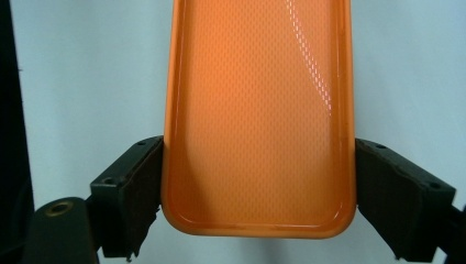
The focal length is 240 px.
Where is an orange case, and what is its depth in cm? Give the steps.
Position in the image: (257, 178)
Endpoints: (166, 118), (352, 118)
Size in pixels = 352 - 166 = 186 px
Actual size ~ 6.7 cm
Depth = focal length * actual size / size in pixels = 240 * 6.7 / 186 = 8.6 cm
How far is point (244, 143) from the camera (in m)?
0.090
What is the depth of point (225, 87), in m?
0.093
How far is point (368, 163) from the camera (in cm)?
7.7
